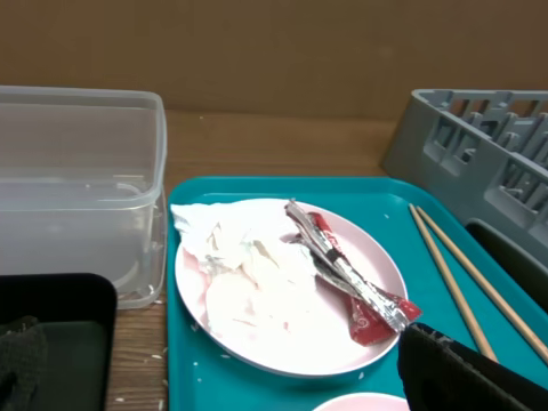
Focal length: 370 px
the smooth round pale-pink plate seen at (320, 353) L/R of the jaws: Right.
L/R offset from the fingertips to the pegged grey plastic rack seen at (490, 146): Right 10.2 inches.
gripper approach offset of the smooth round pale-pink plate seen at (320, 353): 4.7 inches.
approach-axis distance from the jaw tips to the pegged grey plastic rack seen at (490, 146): 10.9 inches.
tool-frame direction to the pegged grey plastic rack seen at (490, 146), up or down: Down.
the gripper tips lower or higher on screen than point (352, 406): Higher.
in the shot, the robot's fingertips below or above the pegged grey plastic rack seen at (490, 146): Below.
